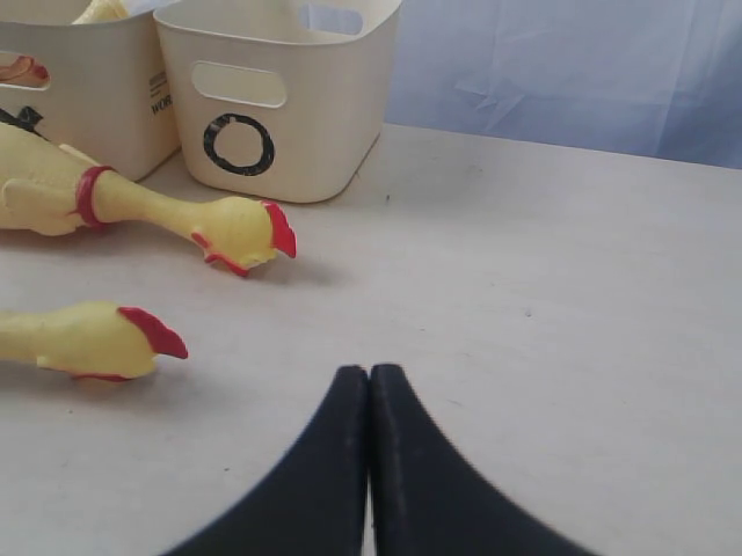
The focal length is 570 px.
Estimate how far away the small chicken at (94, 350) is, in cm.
30.4
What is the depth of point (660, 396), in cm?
35.7
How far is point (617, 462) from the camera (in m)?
0.316
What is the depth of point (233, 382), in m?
0.345
